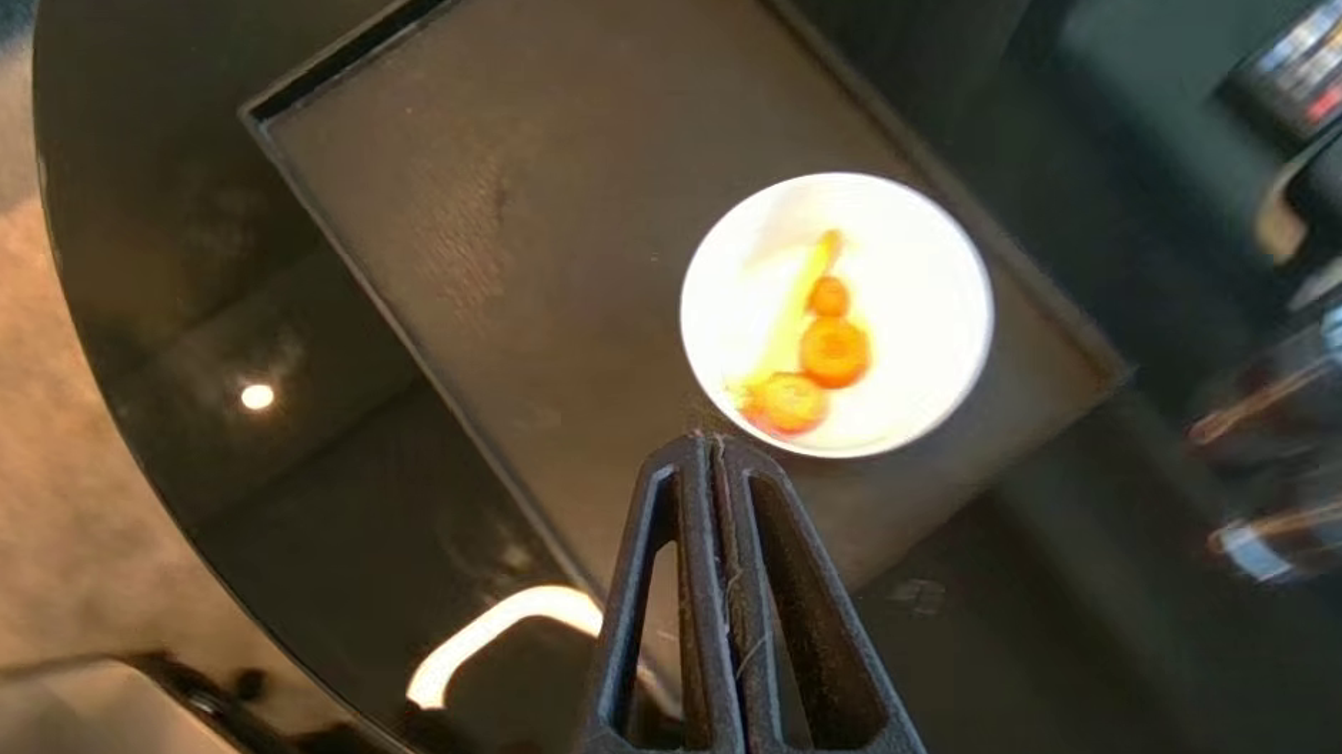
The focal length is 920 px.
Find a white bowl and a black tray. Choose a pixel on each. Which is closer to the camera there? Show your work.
White bowl: pixel (910, 263), depth ~ 39.8 cm
Black tray: pixel (523, 139), depth ~ 45.8 cm
Comparison: 39.8 < 45.8
Closer to the camera: white bowl
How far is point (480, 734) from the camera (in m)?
0.40
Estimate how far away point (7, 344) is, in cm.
94.1
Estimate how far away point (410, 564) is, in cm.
42.1
